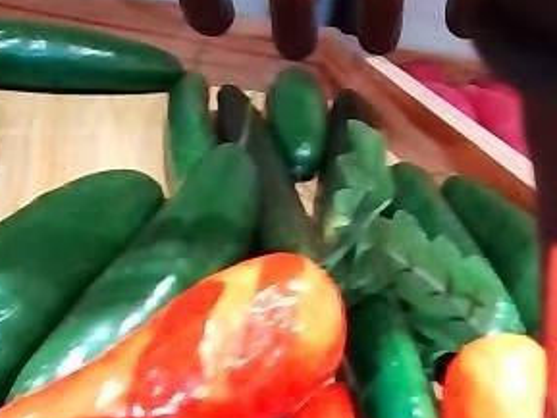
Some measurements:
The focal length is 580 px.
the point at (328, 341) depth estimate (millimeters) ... 160
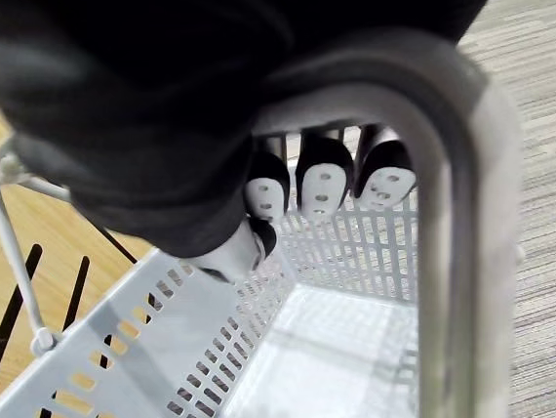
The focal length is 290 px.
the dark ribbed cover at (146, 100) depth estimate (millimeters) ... 51
